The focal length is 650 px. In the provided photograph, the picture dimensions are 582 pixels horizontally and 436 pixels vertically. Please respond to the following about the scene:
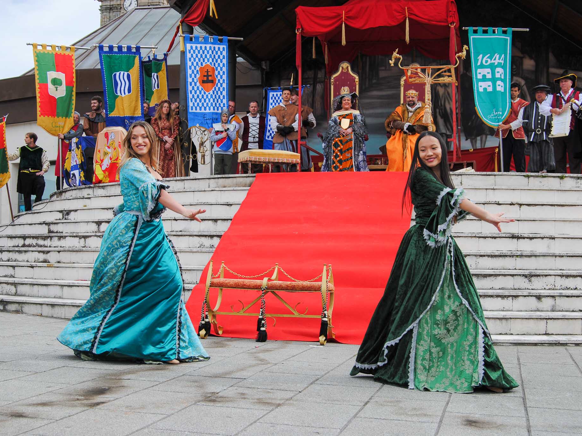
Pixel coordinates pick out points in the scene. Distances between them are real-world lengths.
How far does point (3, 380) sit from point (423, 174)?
3.05 metres

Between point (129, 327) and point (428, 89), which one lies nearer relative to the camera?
point (129, 327)

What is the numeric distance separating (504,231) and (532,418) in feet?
16.0

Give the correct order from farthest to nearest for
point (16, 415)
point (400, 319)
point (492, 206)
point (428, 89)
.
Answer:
point (428, 89)
point (492, 206)
point (400, 319)
point (16, 415)

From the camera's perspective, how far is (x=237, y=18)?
50.6 ft

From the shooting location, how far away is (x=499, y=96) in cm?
1129

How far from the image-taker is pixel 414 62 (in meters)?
16.0

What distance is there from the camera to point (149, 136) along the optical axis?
16.7 ft

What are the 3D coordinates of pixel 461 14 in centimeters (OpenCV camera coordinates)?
(423, -505, 1602)

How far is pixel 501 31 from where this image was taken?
38.1 feet

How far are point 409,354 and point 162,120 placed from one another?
30.3 ft

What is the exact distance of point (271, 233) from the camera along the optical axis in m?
8.16

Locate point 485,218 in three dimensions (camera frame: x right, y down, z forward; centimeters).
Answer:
(122, 0, 405)

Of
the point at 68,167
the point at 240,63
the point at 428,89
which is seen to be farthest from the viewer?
the point at 240,63

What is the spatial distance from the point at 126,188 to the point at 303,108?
841 cm

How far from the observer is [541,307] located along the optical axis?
6.71 meters

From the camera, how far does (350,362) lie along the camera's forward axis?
5.12 metres

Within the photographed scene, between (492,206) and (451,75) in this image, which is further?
(451,75)

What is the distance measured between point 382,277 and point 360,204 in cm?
200

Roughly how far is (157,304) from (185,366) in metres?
0.54

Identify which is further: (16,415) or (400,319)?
(400,319)

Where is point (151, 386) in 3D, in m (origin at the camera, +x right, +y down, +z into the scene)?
(-0.86, 1.04, 3.96)

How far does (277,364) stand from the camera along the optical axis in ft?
16.1
